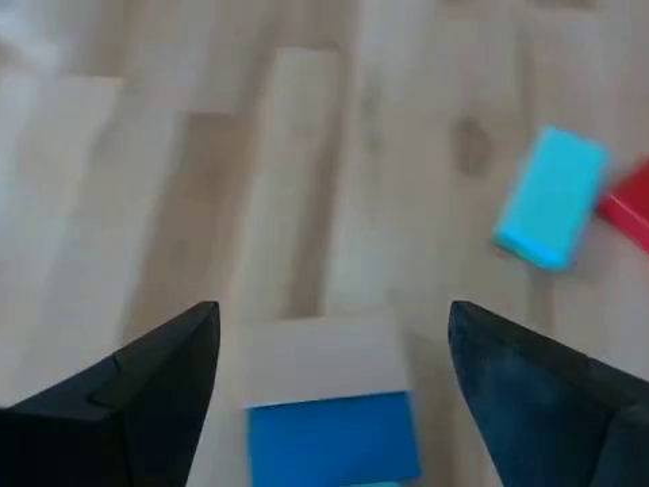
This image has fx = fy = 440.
> If you faced the camera, which of your ears, right or left, would be farther from the light blue block at (553, 200)?
right
> Suppose you trimmed away the right half of the picture. Would most of the light blue block at (553, 200) remain?
no
